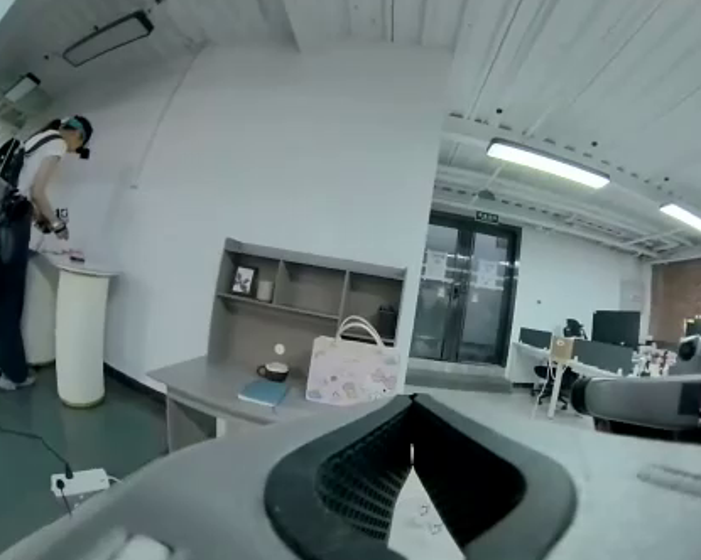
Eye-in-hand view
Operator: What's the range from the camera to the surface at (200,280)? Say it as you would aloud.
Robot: One hundred thirty-nine centimetres
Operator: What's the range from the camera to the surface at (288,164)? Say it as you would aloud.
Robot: One hundred thirty-seven centimetres
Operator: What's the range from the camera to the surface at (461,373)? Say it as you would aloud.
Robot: Three hundred thirty-nine centimetres
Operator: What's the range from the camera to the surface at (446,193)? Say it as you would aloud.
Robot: Three hundred thirty-one centimetres
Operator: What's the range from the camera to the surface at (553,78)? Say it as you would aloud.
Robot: One hundred fourteen centimetres
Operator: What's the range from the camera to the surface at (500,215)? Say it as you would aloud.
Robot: Three hundred nineteen centimetres
